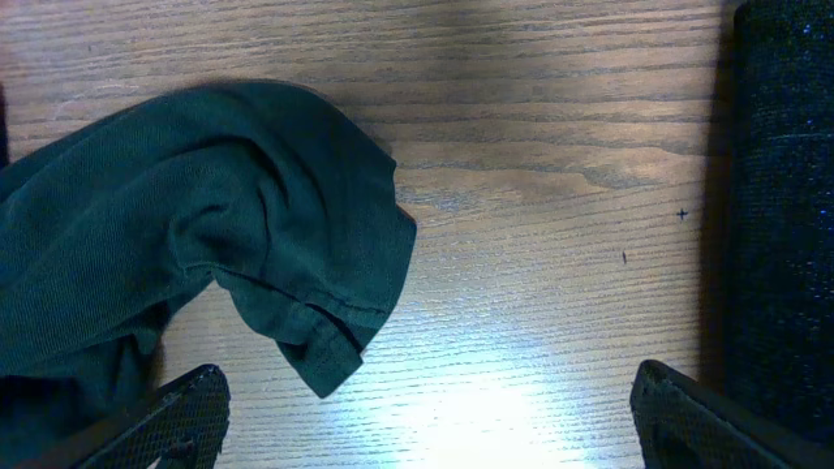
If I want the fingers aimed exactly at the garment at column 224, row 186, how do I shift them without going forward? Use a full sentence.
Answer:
The horizontal and vertical correction to target the garment at column 224, row 186 is 8.9 cm to the left and 0.7 cm up.
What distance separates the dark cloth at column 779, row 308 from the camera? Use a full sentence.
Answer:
The dark cloth at column 779, row 308 has a depth from the camera of 18.2 cm.
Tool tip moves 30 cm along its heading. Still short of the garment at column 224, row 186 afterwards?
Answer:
No
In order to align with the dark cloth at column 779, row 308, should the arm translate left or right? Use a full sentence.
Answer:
With respect to the fingers, the dark cloth at column 779, row 308 is located on the right.
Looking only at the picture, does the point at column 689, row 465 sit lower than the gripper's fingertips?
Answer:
Yes.
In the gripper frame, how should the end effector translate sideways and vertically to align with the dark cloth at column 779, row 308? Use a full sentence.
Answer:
It's 15.8 cm to the right and 3.7 cm down in the gripper's frame.
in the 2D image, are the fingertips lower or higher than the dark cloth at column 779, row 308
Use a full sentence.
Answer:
In the 2D image, the fingertips appear lower than the dark cloth at column 779, row 308.
